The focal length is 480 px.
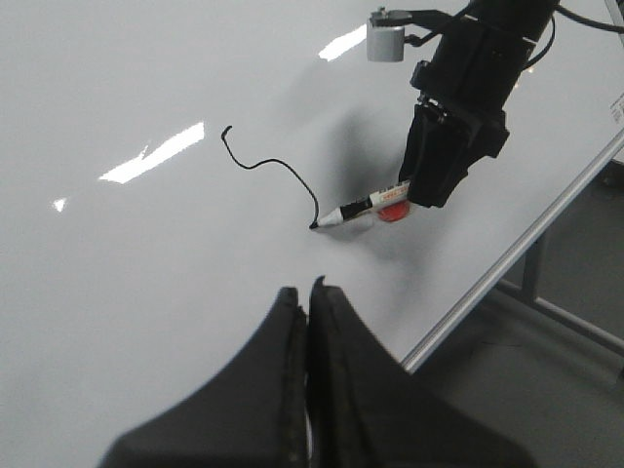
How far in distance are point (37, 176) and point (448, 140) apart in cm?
29.2

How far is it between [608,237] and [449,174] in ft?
4.415

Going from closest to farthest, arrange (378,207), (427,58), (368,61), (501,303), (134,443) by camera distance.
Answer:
(134,443)
(378,207)
(368,61)
(427,58)
(501,303)

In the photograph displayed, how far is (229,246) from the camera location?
389mm

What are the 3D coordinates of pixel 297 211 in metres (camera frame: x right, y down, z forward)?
(-0.013, -0.001, 0.420)

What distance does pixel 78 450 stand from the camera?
0.329 metres

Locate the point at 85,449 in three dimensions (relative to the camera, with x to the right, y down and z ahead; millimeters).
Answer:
(-156, 163, 331)

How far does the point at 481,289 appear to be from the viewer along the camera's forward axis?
0.512 metres

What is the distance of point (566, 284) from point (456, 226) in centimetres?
105.0

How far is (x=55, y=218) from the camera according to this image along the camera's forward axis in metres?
0.330

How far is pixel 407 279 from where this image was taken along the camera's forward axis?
0.471 meters

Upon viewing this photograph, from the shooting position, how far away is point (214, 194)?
1.265ft

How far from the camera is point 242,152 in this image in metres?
0.399

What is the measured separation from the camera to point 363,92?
1.494 ft

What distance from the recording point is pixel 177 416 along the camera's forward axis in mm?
59

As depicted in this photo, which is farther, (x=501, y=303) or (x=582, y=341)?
(x=501, y=303)

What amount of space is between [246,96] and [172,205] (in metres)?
0.111

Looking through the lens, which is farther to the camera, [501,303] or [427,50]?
[501,303]

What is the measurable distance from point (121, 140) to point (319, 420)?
31.5 cm

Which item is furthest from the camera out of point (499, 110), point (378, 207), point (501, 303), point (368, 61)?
point (501, 303)

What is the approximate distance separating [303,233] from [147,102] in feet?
0.542

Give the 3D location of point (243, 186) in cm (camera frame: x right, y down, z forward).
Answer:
(-5.8, -2.1, 39.7)

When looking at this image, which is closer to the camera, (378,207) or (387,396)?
(387,396)
